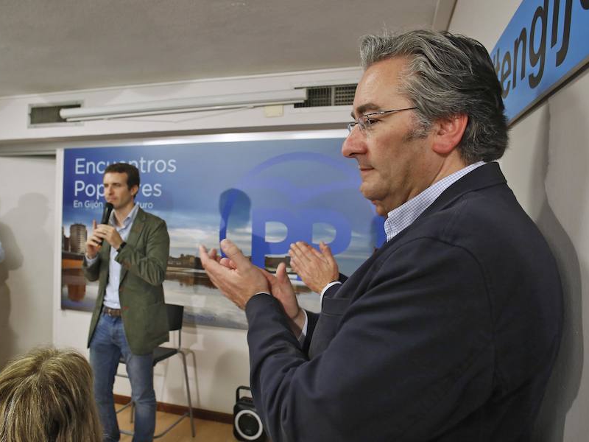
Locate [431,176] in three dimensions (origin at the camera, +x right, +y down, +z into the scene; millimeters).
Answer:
(250, -81, 737)

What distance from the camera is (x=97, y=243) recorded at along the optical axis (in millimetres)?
2492

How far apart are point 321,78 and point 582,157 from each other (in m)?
2.78

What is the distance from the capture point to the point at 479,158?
0.73 meters

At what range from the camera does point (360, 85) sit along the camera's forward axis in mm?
805

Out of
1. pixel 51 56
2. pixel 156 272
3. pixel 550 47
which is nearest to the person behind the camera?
pixel 550 47

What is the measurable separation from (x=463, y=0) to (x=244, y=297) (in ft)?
5.76

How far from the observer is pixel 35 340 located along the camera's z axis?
442 cm

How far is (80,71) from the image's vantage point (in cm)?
336

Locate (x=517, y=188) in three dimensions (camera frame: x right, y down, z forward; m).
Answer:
(0.60, -0.09, 1.07)

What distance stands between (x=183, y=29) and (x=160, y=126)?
3.75 ft

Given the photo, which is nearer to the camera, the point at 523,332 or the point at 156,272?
the point at 523,332

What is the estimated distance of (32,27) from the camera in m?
2.59

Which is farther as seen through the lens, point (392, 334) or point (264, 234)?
point (264, 234)

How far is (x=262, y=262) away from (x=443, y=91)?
2.80 meters

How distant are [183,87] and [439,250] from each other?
11.2ft

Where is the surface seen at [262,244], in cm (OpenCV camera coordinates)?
(-26, 20, 340)

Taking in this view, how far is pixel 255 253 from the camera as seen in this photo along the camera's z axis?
3407 millimetres

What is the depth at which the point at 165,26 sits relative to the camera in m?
2.53

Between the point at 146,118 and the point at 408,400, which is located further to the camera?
the point at 146,118

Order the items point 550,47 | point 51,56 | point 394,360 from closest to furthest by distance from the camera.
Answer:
point 394,360, point 550,47, point 51,56

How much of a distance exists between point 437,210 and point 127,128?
3.52 meters

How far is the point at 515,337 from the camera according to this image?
54 cm
